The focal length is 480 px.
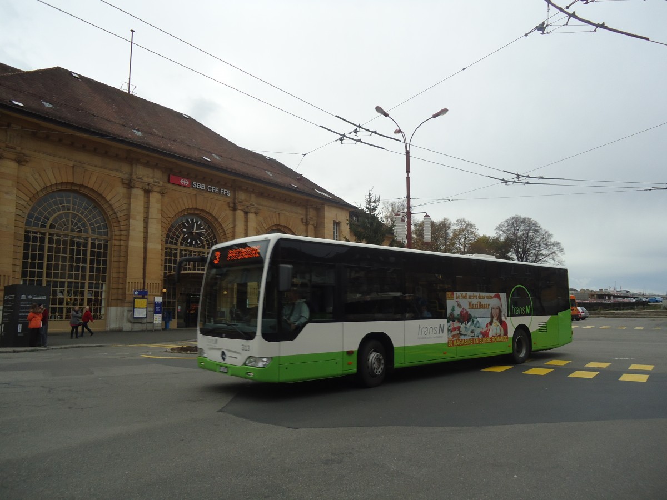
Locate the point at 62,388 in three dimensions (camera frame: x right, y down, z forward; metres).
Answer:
(-5.11, 2.62, 8.98)

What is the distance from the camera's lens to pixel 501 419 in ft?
22.7

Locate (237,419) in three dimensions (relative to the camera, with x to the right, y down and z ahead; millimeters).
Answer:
(-1376, 2414, 6793)

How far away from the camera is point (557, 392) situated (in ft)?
29.4

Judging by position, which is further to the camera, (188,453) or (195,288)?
(195,288)

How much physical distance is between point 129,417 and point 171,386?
8.62ft

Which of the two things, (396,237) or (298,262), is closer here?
(298,262)

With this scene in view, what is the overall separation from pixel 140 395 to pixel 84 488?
172 inches

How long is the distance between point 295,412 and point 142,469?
2.95 metres

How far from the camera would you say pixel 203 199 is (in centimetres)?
3316

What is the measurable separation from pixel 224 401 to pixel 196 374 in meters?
3.48

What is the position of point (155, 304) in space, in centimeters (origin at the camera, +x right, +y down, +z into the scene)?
(-1080, 330, 2897)

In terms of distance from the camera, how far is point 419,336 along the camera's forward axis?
10469 mm

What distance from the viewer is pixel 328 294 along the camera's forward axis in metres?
8.86

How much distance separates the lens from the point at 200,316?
9.22 metres

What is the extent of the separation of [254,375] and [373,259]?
3461 millimetres

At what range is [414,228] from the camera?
63.0 m

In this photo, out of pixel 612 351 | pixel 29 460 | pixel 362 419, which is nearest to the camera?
pixel 29 460

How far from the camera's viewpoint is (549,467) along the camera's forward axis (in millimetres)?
4922

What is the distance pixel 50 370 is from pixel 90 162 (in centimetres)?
1929

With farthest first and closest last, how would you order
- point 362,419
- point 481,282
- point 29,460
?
point 481,282 → point 362,419 → point 29,460

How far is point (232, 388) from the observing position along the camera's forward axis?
929 centimetres

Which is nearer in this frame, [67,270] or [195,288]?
[67,270]
